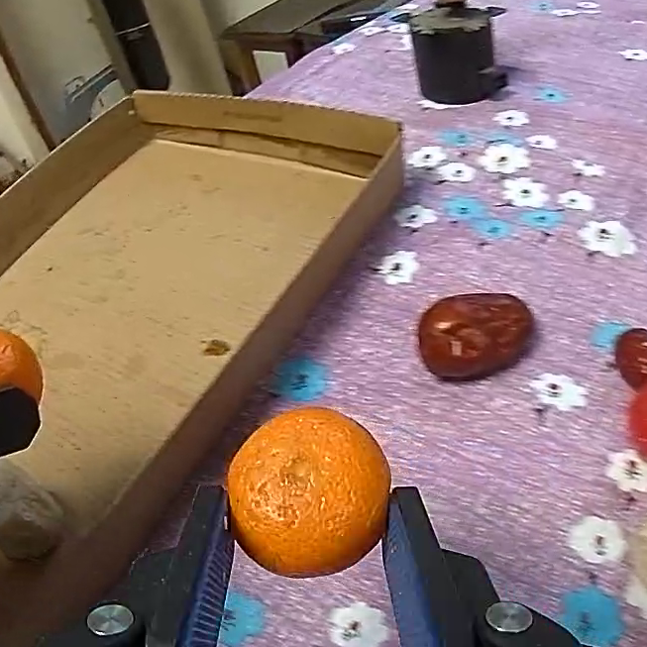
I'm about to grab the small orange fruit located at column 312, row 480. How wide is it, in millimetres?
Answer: About 31 millimetres
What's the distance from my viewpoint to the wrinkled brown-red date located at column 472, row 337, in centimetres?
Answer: About 21.5 centimetres
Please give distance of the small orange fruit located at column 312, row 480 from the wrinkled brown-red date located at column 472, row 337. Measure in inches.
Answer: About 4.9 inches
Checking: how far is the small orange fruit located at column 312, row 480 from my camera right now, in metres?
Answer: About 0.109 metres
